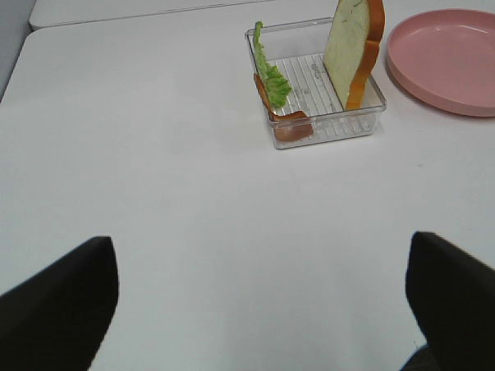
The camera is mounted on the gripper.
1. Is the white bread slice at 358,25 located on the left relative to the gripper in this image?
Nope
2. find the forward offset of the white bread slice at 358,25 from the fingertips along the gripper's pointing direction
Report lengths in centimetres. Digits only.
37.5
